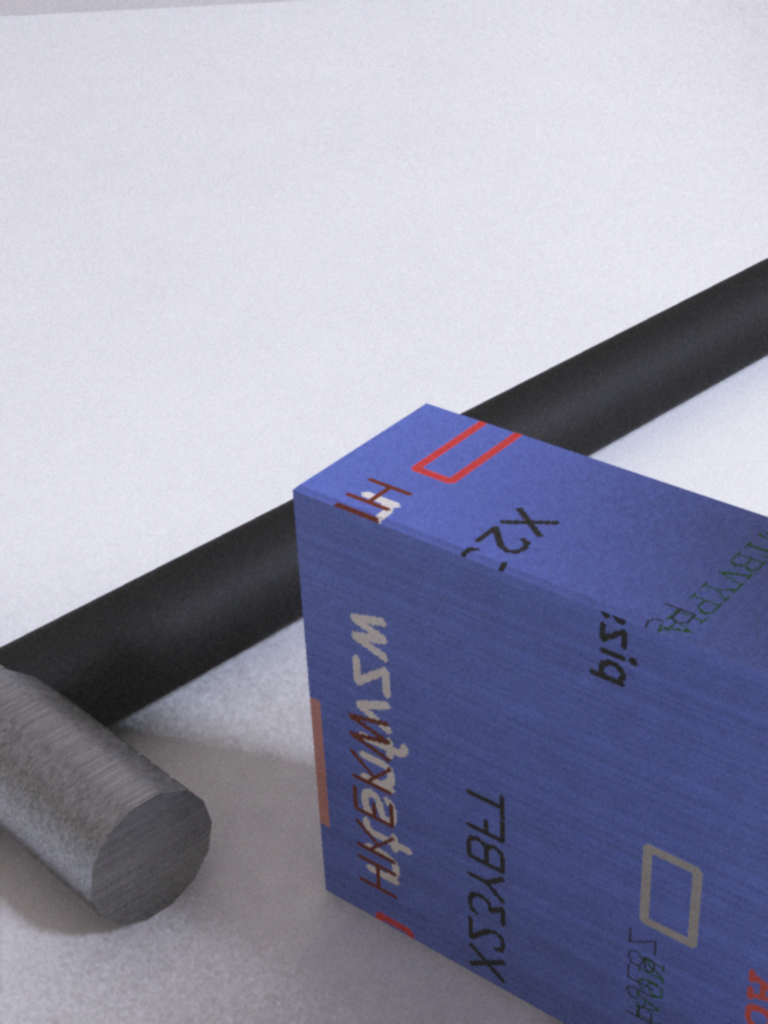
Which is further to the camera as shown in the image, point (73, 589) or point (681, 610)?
point (73, 589)

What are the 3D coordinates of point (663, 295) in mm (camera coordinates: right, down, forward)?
(88, -68, 522)

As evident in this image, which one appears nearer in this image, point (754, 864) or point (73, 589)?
point (754, 864)

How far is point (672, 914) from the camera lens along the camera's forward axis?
247mm

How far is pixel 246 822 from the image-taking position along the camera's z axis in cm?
32.3

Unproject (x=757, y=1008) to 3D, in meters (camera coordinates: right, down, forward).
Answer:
(0.055, 0.073, 0.244)

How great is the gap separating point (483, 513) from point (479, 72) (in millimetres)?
516

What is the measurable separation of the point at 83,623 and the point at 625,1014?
0.137 m

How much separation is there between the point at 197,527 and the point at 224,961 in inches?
5.75

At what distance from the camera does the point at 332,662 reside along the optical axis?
0.273 m

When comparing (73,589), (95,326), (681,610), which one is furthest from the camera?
(95,326)

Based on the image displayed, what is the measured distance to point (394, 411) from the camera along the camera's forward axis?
0.464m

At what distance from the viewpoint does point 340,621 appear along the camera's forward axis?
0.267 metres

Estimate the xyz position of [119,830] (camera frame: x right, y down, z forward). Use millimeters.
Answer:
(-46, 55, 288)

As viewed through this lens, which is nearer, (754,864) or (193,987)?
(754,864)

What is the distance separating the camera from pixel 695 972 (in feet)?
0.819

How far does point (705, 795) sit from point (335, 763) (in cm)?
7.6

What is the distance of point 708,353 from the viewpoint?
0.447m

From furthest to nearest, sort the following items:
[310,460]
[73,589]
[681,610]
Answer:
[310,460] → [73,589] → [681,610]

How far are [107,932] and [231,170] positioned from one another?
39.4cm

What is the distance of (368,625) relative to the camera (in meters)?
0.263

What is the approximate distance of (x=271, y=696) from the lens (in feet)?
1.169

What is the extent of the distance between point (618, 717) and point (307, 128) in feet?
1.572
